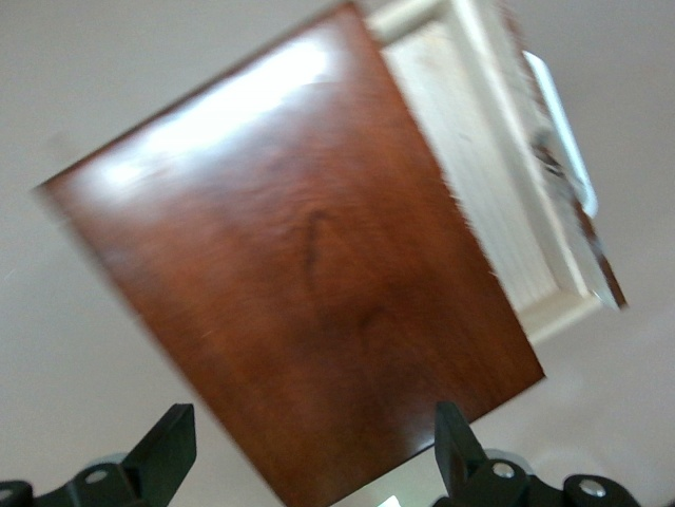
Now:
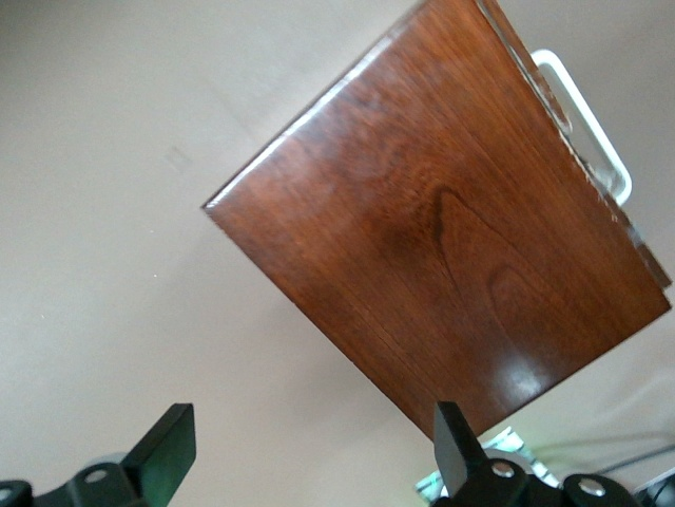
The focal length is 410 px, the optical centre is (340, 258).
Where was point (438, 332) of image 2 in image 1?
[299, 374]
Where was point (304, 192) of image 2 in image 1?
[162, 192]
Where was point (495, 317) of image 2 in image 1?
[364, 365]
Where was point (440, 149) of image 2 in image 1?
[319, 170]
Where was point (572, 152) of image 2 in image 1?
[456, 198]
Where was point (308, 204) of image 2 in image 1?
[165, 206]
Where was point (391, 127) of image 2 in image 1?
[268, 137]
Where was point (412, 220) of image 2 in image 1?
[282, 243]
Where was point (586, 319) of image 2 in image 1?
[461, 379]
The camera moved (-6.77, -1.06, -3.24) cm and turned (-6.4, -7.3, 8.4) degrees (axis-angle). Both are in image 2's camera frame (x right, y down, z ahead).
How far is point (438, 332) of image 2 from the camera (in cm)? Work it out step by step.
Same point in image 1: (299, 374)
Lens distortion: small
Corrected for the turn = (299, 374) rotated by (6.4, 7.3, -8.4) degrees = (365, 327)
Disparity in x = 365 - 438 = -73 px
Pixels from centre = 365 - 340 = 25 px
Depth = (focal length · move right - pixels from centre · move ahead) / disparity = (410 · (-6.77) - 25 · (-3.24)) / (-73) = (-2775.7 - (-81)) / (-73) = -2694.7 / (-73) = 36.9 cm
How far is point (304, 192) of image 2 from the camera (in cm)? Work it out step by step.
Same point in image 1: (162, 192)
Lens distortion: small
Corrected for the turn = (162, 192) rotated by (6.4, 7.3, -8.4) degrees = (207, 171)
Disparity in x = 207 - 304 = -97 px
Pixels from centre = 207 - 340 = -133 px
Depth = (focal length · move right - pixels from centre · move ahead) / disparity = (410 · (-6.77) - (-133) · (-3.24)) / (-97) = (-2775.7 - 430.92) / (-97) = -3206.62 / (-97) = 33.1 cm
